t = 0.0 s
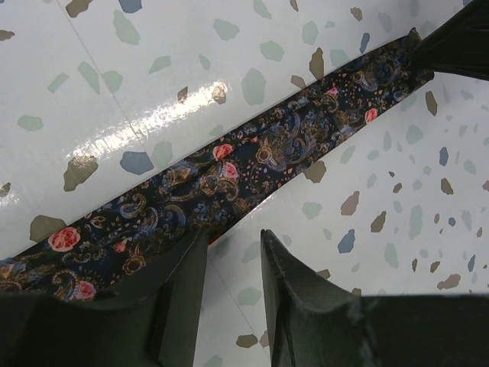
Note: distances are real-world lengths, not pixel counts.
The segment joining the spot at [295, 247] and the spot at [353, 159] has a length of 7.5 cm.
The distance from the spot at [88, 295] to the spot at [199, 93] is 11.2 cm.
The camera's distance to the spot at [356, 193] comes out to 20.8 cm.
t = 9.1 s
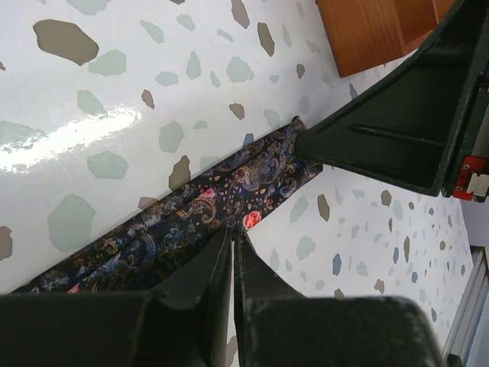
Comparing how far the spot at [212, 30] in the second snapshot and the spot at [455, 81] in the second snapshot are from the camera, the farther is the spot at [212, 30] in the second snapshot.
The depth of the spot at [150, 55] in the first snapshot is 15.0 cm.
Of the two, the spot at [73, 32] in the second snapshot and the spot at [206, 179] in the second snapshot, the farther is the spot at [206, 179] in the second snapshot.
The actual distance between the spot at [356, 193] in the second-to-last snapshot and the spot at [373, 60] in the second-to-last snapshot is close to 9.2 cm.
